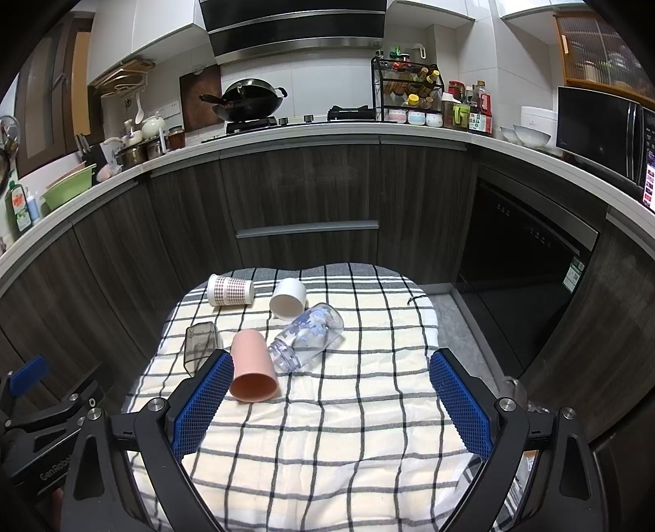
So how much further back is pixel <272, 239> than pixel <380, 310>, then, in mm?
By about 513 millimetres.
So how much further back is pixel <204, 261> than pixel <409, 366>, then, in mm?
By about 675 millimetres.
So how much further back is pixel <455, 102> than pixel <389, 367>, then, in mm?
By about 481 millimetres.
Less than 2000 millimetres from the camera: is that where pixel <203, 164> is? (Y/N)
Y
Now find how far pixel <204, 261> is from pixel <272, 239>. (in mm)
roughly 361 millimetres
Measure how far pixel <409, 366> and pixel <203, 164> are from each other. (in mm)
Roughly 955 millimetres in a straight line.
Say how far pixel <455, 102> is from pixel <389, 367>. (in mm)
Roughly 1211 millimetres.
